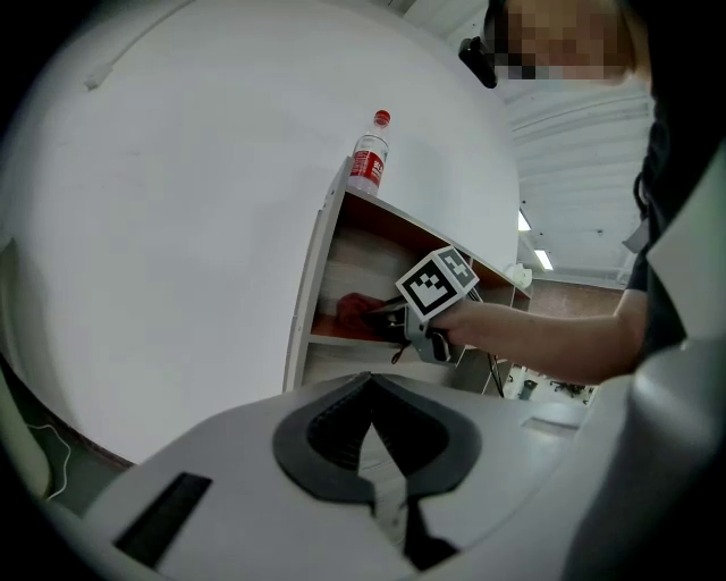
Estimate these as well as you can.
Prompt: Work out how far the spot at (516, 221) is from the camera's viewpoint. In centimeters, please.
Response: roughly 70.9 centimeters

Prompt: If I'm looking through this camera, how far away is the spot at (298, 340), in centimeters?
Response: roughly 22.9 centimeters

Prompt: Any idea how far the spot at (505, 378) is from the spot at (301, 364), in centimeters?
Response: roughly 87.6 centimeters

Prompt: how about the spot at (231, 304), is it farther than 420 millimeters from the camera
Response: no

